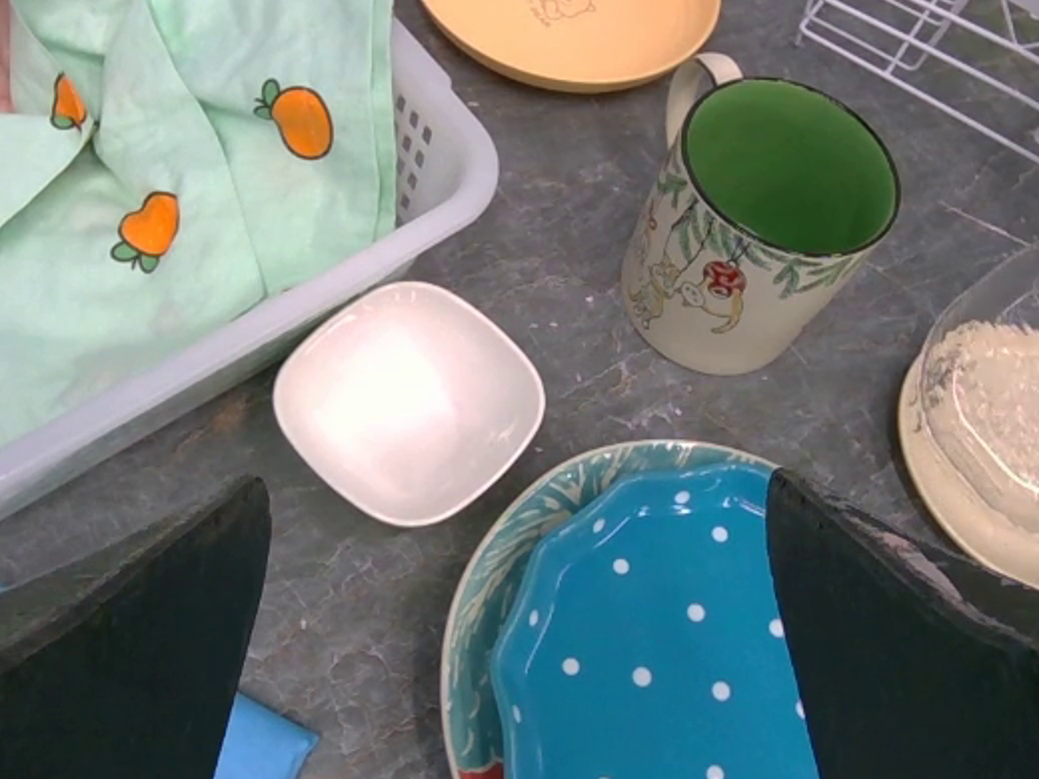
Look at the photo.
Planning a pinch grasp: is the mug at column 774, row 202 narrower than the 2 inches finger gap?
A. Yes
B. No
B

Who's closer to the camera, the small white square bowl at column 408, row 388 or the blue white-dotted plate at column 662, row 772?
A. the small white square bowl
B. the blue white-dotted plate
B

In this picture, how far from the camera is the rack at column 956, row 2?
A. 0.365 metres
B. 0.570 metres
B

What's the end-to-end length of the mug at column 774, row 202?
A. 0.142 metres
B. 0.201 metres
A

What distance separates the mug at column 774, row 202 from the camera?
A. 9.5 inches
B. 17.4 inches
B

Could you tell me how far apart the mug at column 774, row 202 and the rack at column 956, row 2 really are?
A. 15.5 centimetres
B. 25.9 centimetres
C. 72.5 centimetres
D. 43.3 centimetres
B

